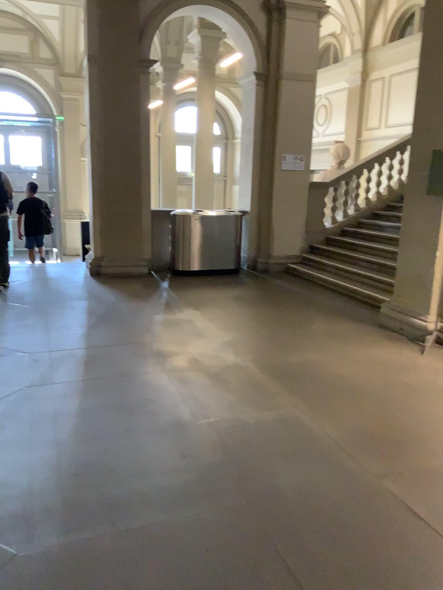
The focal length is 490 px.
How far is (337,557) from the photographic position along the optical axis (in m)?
2.01

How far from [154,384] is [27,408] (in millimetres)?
889

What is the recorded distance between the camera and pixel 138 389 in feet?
11.6

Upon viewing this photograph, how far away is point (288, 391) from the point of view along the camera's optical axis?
357 centimetres

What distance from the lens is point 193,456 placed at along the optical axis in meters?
2.71

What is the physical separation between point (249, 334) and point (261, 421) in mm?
1779

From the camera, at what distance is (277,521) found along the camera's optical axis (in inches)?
87.2

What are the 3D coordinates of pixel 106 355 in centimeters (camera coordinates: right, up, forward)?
(-98, -57, 420)

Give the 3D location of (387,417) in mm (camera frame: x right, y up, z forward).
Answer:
(1104, -851, 3236)

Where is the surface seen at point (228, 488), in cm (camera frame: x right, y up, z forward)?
(4, -99, 243)

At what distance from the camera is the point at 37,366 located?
3895 mm

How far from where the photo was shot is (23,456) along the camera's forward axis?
2.65 metres

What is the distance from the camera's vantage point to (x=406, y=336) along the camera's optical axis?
16.0ft

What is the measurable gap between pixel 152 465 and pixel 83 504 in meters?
0.43

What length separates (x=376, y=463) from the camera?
8.84 feet

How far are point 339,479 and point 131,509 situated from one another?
41.8 inches

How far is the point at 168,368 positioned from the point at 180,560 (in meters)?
2.05
